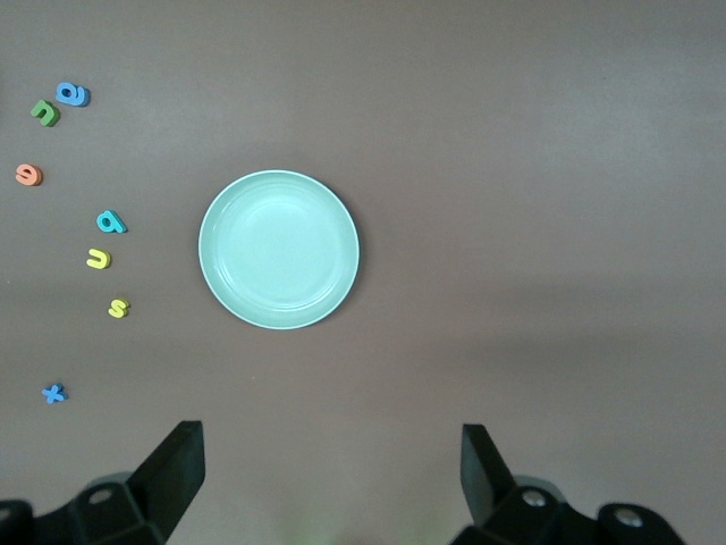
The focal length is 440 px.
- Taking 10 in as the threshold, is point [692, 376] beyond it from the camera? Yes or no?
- yes
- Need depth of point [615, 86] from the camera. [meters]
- about 0.524 m
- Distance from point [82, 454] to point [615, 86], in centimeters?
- about 86.9 cm
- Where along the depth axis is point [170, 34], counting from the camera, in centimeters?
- about 51.7 cm
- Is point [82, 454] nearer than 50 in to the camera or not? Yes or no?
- yes
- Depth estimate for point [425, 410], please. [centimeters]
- about 60.9 cm
